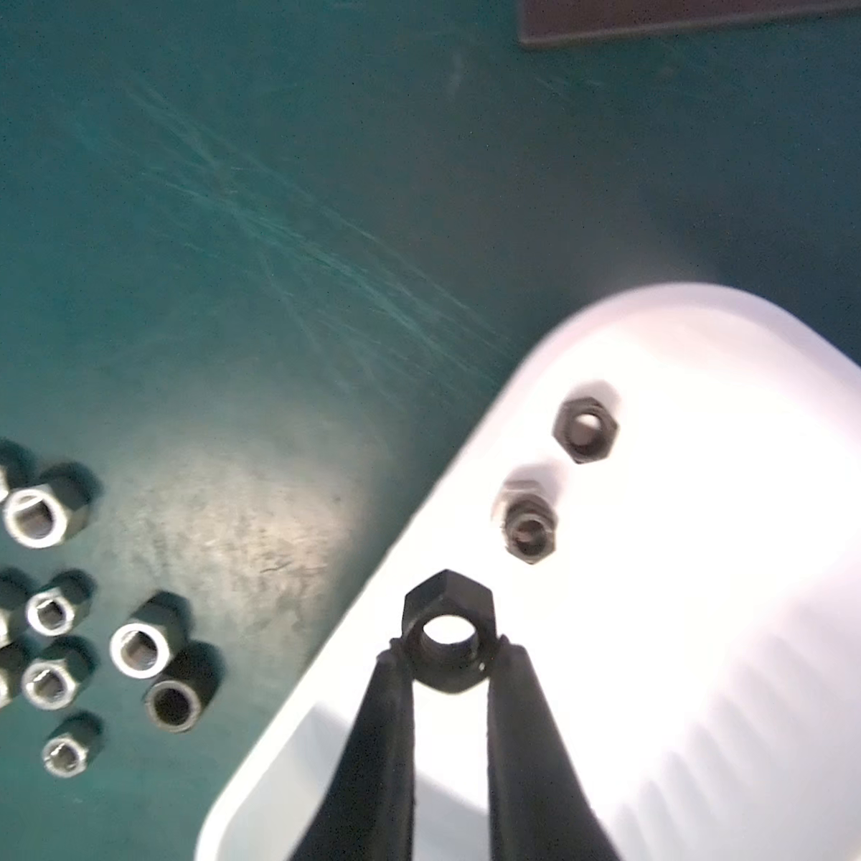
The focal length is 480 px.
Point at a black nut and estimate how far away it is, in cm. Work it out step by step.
Pixel: (448, 665)
Edge pixels: (402, 637), (496, 625)
Size in the image = √((496 - 402)² + (637 - 625)²) = 95 px
Physical size ≈ 1.8 cm
Depth = focal length × physical size / size in the image = 480 × 1.8 / 95 = 9.1 cm
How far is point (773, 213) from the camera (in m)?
0.176
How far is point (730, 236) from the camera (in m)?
0.177
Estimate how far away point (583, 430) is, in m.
0.182
